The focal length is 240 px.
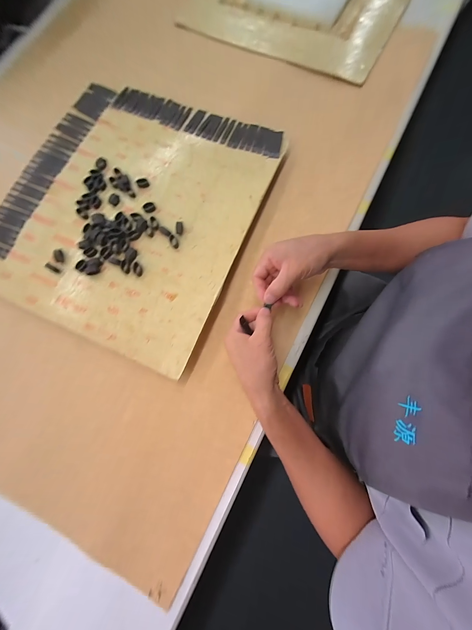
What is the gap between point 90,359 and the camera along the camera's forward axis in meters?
0.36

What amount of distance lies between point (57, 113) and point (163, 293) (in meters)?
0.57

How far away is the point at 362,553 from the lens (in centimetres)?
24.3

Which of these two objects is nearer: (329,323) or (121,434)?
(121,434)

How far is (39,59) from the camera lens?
20.05 inches

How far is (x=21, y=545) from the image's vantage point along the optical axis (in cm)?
35.8

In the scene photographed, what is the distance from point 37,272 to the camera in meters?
0.39

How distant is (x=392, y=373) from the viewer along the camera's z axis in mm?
228

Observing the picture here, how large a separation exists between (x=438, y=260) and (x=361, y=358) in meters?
0.13

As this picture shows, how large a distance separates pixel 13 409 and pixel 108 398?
145 millimetres

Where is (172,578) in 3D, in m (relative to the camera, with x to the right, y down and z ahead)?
(-0.081, 0.333, 0.302)

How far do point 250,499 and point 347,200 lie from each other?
721mm

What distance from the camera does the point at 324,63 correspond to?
1.636 ft

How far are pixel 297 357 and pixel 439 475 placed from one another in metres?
0.21

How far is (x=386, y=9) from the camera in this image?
527mm

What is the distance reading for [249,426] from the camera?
0.34 m

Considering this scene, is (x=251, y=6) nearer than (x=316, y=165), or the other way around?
(x=316, y=165)

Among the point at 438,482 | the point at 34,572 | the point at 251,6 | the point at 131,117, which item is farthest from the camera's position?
the point at 251,6

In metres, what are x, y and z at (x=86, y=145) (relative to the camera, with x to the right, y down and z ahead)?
(-0.273, -0.310, 0.436)

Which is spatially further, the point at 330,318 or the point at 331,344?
the point at 330,318

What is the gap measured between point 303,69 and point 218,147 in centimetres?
26.7

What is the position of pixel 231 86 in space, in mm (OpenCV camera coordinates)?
(-11, -512, 536)

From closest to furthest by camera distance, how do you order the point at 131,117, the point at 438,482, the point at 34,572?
the point at 438,482 < the point at 34,572 < the point at 131,117
